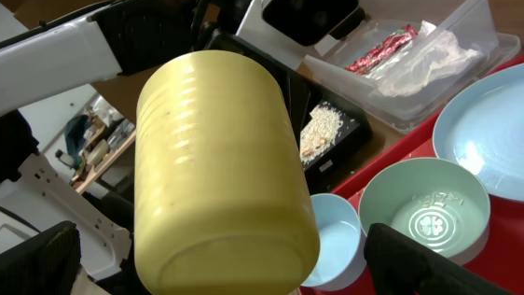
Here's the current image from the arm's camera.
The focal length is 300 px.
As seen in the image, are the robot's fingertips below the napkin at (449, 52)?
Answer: Yes.
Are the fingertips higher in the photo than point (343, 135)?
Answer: No.
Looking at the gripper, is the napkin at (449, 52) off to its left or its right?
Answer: My answer: right.
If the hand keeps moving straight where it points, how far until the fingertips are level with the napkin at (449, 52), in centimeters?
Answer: Approximately 33.2 cm.
